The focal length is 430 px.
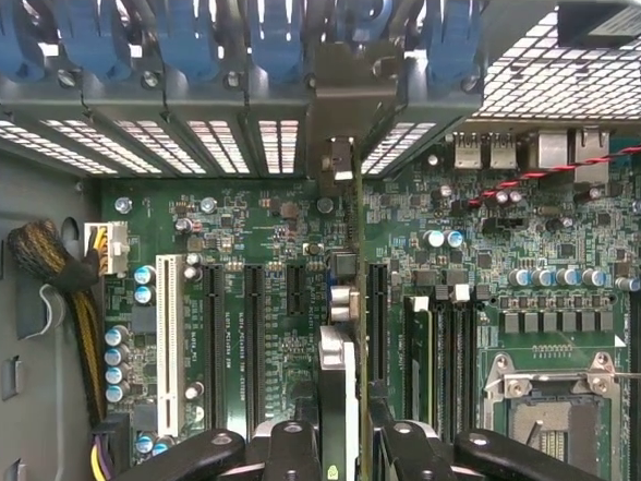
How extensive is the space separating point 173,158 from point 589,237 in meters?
0.215

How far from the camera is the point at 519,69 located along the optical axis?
143mm

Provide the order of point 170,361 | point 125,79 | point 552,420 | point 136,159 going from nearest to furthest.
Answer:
point 125,79, point 136,159, point 170,361, point 552,420

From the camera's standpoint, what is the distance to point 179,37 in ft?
0.316

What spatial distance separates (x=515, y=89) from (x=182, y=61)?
0.121m

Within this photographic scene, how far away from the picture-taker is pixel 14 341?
15.4cm

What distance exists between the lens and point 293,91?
11.2cm

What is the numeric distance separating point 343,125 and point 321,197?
94 mm

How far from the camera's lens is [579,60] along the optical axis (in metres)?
0.136

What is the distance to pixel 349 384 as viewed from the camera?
0.127 metres

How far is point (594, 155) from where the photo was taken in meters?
0.203

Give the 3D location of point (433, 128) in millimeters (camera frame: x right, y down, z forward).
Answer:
(35, -35, 133)

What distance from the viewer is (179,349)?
0.208 metres

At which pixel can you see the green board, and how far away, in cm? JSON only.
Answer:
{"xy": [274, 236], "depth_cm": 21.9}

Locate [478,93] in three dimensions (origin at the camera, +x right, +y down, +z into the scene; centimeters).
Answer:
(4.2, -3.9, 11.6)

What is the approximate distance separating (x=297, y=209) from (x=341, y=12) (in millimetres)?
125

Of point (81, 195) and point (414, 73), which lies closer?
point (414, 73)

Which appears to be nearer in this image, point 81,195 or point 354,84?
point 354,84

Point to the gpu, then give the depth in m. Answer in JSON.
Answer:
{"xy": [339, 400], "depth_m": 0.128}
